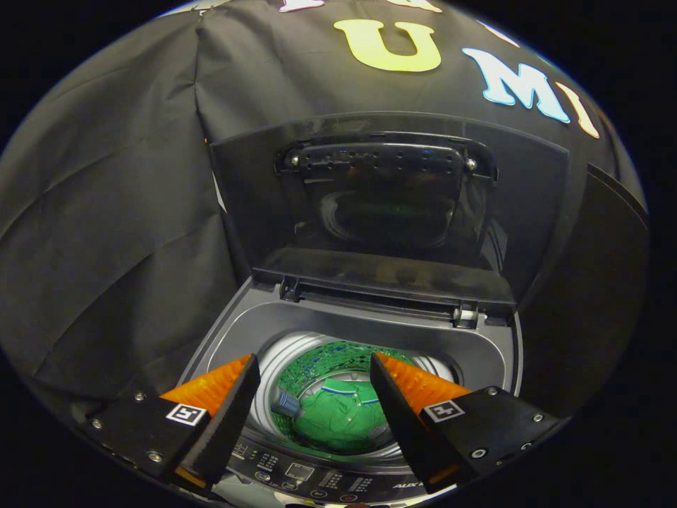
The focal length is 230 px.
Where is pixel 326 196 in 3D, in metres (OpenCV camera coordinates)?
(-0.010, -0.061, 0.208)

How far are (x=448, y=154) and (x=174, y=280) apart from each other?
2.241 feet

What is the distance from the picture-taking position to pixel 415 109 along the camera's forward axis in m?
0.518

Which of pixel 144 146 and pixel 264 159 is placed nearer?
pixel 264 159

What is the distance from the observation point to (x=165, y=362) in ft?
1.607

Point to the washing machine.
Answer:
[355,331]

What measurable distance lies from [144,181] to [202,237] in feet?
0.853

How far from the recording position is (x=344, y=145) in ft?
0.576

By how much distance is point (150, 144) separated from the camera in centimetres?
37.4

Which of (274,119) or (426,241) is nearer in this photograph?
(426,241)

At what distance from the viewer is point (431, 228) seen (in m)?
0.197

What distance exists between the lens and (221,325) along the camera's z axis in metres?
0.243

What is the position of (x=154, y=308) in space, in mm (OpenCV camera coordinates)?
(-509, 170, 475)

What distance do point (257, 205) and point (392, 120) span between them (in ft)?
0.564

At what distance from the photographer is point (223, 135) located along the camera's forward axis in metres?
0.526

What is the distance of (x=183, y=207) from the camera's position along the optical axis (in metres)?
0.515

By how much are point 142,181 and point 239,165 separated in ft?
1.416

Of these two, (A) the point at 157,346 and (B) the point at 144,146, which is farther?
(A) the point at 157,346
